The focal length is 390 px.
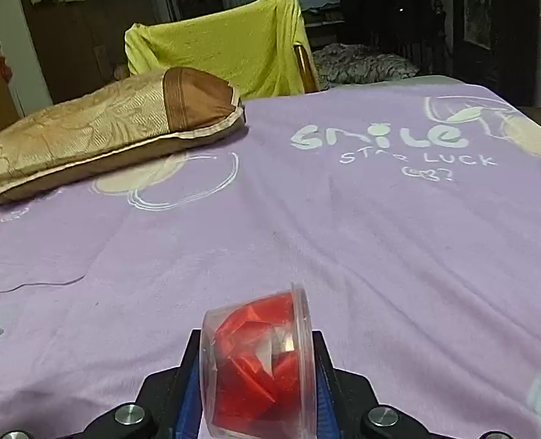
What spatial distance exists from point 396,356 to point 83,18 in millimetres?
2551

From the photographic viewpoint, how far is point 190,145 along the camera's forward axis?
1.823ft

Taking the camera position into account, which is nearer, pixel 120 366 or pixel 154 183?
pixel 120 366

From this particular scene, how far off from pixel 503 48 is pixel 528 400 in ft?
5.503

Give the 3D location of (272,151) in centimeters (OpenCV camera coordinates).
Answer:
(0.3, -8.8, 49.7)

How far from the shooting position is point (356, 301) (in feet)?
0.852

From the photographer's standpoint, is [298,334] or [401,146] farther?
[401,146]

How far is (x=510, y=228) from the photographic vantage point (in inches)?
11.47

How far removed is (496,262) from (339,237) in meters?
0.133

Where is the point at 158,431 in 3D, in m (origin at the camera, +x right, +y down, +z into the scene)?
(-0.023, 0.044, 0.071)

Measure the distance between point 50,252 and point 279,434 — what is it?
383 mm

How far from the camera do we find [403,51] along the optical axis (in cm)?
228.9

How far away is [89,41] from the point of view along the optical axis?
2.080 meters

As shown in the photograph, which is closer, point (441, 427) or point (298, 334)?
point (298, 334)

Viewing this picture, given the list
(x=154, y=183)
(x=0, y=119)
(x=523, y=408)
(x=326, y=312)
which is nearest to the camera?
(x=523, y=408)

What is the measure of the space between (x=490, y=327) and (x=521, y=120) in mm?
389

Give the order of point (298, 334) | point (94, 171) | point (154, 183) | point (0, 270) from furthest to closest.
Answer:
point (94, 171) > point (154, 183) > point (0, 270) > point (298, 334)

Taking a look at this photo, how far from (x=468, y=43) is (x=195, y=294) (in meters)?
1.961

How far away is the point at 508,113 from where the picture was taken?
0.487m

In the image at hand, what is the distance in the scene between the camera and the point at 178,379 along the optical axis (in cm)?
8.9

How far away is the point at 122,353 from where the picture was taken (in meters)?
0.250

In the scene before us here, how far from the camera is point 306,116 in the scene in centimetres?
58.9

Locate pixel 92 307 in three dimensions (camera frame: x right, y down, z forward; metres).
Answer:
(-0.150, 0.073, 0.297)
